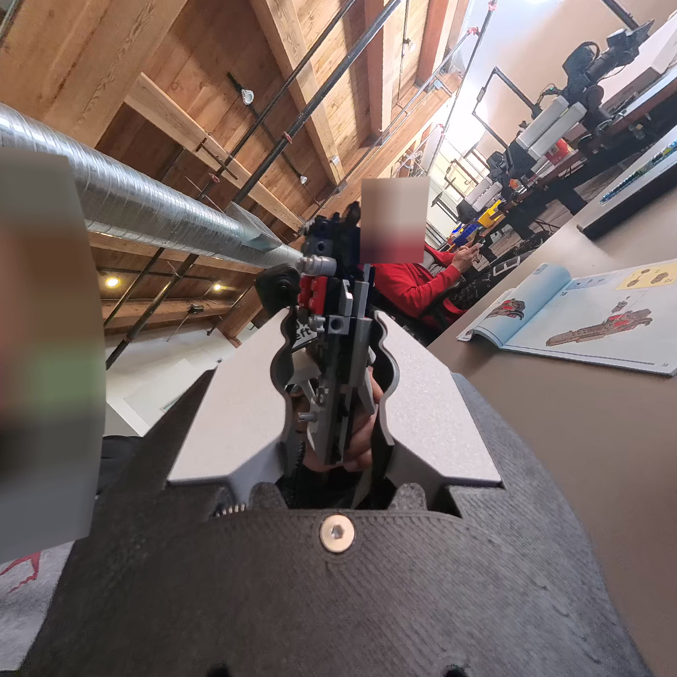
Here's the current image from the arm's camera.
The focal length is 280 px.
What's the camera depth reading for the spot at x=123, y=446?
(1) 0.3 feet
(2) 0.6 feet
(3) 1.2 feet
(4) 2.6 feet
3

Can you measure the spot at x=123, y=269 to the spot at x=123, y=446?
(1) 13.5 feet
(2) 33.9 feet
(3) 53.6 feet
(4) 21.4 feet
1

Tell me how far into the scene the spot at x=639, y=481 sits, measured from the camera.
(1) 1.1 feet
(2) 0.5 feet
(3) 0.2 feet
2

